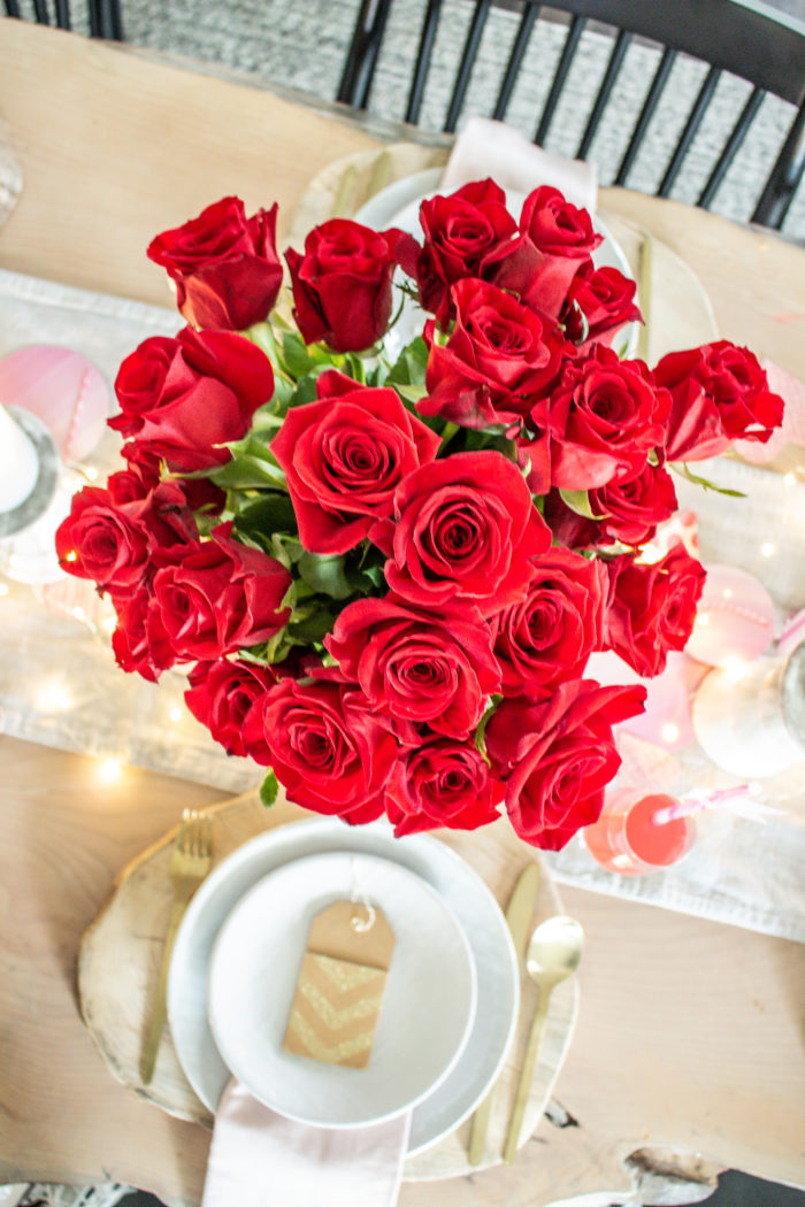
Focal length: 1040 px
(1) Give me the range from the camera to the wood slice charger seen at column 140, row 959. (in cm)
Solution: 76.7 cm
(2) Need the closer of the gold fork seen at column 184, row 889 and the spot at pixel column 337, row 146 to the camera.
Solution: The gold fork seen at column 184, row 889
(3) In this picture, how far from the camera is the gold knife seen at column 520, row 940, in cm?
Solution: 78.0 cm
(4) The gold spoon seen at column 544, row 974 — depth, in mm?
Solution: 777 mm
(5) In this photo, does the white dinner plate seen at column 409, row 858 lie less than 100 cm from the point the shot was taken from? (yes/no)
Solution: Yes
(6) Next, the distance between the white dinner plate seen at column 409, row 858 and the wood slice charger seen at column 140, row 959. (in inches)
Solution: 8.3 in
